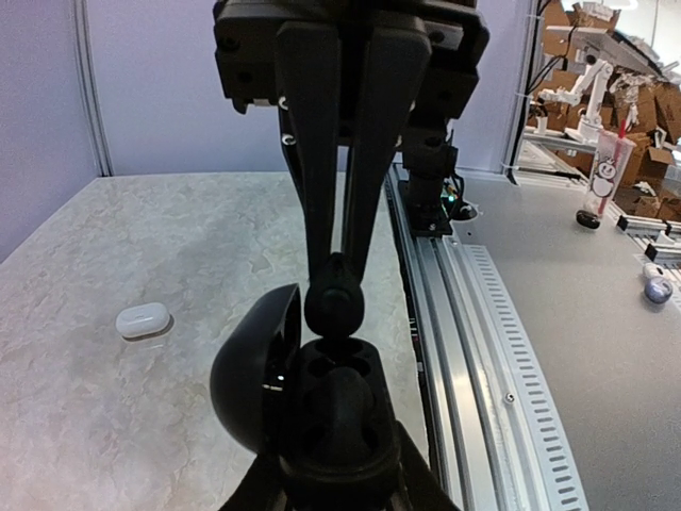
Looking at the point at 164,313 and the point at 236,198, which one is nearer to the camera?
the point at 164,313

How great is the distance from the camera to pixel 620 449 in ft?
0.808

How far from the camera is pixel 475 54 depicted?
0.384 ft

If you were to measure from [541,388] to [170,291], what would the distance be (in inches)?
17.96

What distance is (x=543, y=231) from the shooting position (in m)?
0.585

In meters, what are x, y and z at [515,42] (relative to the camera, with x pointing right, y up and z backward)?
(0.384, 0.450, -0.630)

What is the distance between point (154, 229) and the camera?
0.562 meters

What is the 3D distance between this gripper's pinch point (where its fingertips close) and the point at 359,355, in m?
0.025

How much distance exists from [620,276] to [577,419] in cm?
32.7

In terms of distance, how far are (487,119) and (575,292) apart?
0.458 m

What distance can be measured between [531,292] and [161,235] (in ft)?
1.876

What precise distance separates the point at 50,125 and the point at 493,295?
914 mm

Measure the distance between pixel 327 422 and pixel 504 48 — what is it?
82.5 cm

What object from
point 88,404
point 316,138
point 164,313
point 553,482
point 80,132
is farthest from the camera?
point 80,132

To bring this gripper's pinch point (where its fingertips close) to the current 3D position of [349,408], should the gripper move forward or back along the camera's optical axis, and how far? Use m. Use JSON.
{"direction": "back", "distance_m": 0.024}

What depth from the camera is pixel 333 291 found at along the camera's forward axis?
0.304 feet

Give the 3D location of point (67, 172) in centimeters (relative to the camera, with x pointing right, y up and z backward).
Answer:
(-63.5, 18.3, -67.9)

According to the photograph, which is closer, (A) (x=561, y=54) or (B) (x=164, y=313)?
(B) (x=164, y=313)

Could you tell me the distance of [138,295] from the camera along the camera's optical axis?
42.9cm

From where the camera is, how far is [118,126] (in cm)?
76.5

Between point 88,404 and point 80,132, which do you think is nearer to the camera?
point 88,404

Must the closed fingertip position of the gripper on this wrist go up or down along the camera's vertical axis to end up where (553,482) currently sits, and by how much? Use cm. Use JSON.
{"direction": "down", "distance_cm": 15.1}

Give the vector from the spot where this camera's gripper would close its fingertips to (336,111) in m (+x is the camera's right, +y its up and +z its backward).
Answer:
(0.000, 0.091, -0.003)

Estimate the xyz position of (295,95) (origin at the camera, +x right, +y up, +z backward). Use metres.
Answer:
(-0.012, 0.043, -0.094)

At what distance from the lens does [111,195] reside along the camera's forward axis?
0.679 meters

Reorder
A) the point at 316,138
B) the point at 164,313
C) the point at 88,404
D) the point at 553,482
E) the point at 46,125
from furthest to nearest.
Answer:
the point at 46,125 → the point at 164,313 → the point at 88,404 → the point at 553,482 → the point at 316,138

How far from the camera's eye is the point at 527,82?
666 millimetres
